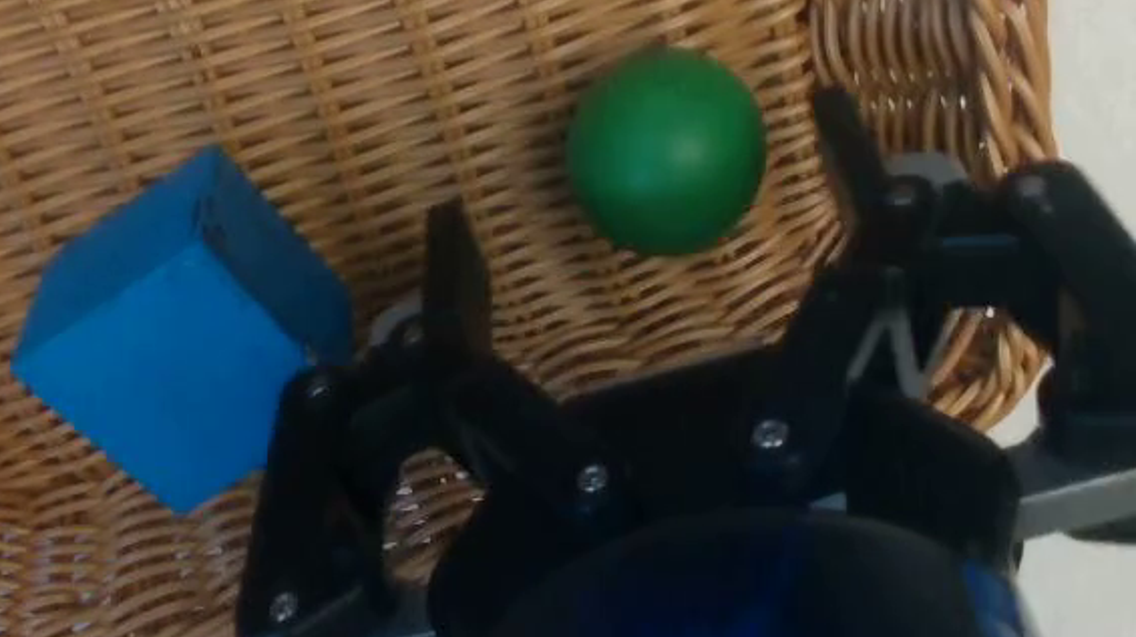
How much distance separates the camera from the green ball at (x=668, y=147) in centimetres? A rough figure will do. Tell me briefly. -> Depth: 25 cm.
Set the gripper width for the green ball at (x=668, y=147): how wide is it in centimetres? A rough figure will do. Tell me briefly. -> Just about 4 cm.
